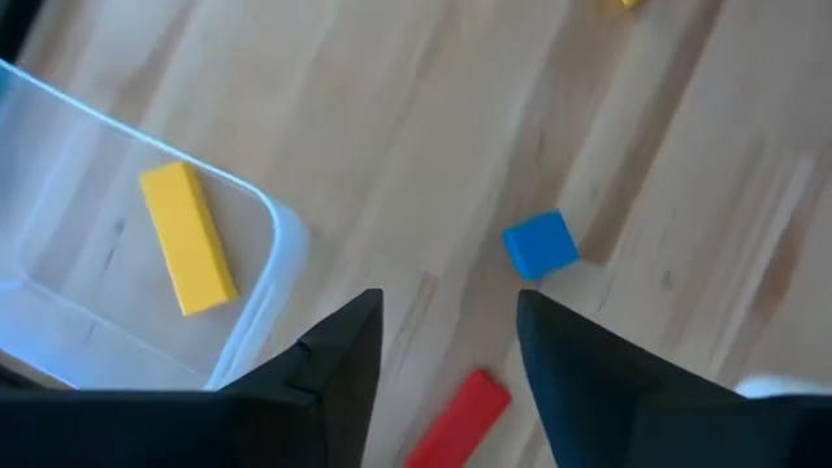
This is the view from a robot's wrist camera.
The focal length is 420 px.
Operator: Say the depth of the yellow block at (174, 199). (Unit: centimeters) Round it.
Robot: 25 cm
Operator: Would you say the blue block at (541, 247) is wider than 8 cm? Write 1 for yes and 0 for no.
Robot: 0
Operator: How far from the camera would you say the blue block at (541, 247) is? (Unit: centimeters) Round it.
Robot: 24 cm
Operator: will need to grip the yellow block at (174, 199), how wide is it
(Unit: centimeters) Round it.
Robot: 3 cm
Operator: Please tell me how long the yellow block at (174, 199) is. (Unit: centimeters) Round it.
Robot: 9 cm
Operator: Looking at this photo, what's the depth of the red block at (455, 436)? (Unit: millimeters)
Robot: 261 mm
